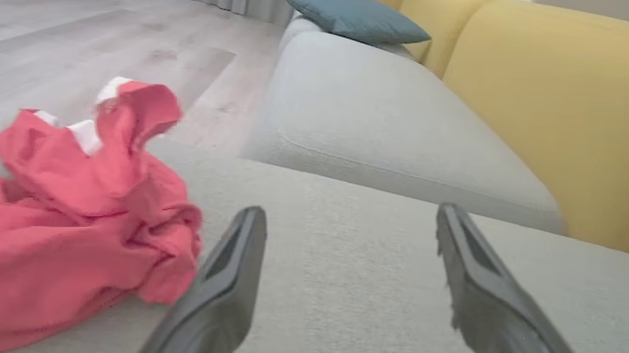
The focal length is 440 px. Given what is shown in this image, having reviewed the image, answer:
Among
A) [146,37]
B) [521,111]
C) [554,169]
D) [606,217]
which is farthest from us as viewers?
[146,37]

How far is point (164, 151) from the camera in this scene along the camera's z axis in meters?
0.465

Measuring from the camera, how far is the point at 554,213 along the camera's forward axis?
2.433ft

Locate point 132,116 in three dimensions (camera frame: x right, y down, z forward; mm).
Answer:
(-119, -40, 294)

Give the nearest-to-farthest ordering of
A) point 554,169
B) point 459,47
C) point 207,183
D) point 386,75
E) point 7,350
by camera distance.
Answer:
1. point 7,350
2. point 207,183
3. point 554,169
4. point 386,75
5. point 459,47

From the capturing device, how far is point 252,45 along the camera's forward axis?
8.918 feet

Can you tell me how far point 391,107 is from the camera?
0.874 metres

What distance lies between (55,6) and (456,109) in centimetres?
211.8

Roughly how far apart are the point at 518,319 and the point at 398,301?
262 mm

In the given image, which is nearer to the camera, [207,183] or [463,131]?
[207,183]

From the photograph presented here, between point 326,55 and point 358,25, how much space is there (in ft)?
1.771

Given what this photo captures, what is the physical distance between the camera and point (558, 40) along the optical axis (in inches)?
38.59

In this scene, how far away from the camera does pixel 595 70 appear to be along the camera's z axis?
82.2 centimetres

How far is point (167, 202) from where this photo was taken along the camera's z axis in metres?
0.269

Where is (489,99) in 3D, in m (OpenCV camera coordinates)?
(0.510, -0.226, 1.232)

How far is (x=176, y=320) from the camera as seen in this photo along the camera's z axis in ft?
0.244

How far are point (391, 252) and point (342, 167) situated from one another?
302mm

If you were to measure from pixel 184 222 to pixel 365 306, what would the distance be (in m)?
0.137

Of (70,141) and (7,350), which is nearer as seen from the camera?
(7,350)

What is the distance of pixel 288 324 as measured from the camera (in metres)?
0.278

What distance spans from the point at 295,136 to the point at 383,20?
125.6 cm

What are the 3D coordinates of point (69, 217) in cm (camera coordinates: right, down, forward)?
(-15.2, 2.6, 28.0)
